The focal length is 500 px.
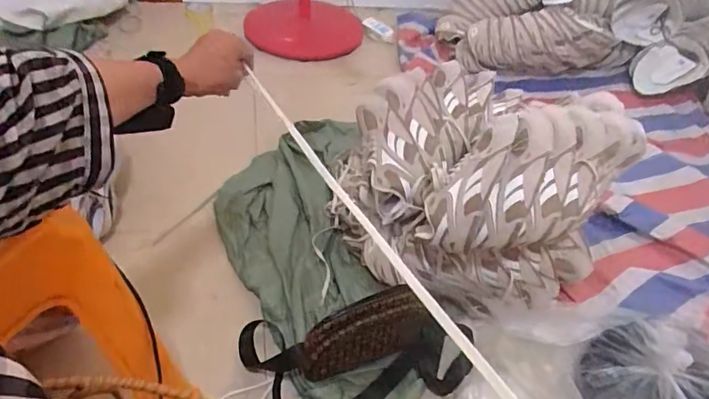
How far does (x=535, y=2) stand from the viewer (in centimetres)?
171.6

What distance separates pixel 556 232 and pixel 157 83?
62.1 cm

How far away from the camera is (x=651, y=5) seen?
62.73 inches

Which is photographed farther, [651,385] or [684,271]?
[684,271]

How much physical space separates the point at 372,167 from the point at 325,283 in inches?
9.56

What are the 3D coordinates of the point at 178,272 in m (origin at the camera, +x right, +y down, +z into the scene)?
(-0.374, 0.156, 1.066)

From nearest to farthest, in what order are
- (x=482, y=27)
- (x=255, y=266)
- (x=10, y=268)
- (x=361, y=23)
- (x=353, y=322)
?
(x=10, y=268)
(x=353, y=322)
(x=255, y=266)
(x=482, y=27)
(x=361, y=23)

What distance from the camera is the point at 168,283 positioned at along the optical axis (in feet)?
3.469

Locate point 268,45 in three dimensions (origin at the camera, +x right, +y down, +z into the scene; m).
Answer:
(-0.347, -0.623, 2.025)

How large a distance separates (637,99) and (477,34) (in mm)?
545

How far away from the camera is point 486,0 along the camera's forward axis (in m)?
1.692

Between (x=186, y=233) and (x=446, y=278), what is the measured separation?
587 millimetres

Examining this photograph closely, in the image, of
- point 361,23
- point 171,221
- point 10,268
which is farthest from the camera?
point 361,23

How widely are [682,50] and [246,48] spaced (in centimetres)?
152.5

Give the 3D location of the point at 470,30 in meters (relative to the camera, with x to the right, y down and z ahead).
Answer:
(0.385, -0.561, 1.657)

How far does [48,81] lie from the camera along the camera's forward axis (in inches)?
15.37

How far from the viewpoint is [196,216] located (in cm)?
113.8

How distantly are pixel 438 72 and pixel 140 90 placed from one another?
0.664 m

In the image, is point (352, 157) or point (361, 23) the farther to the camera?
point (361, 23)

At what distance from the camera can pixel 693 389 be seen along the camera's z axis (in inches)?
31.72

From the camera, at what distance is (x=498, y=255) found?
904mm

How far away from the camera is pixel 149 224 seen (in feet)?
3.698

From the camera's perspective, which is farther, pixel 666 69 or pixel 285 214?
pixel 666 69
